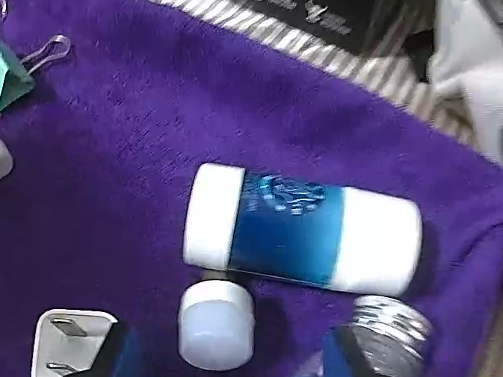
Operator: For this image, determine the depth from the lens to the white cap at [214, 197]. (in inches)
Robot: 5.7
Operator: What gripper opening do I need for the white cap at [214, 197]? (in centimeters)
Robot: 1.6
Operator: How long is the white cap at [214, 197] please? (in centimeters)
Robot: 3.5
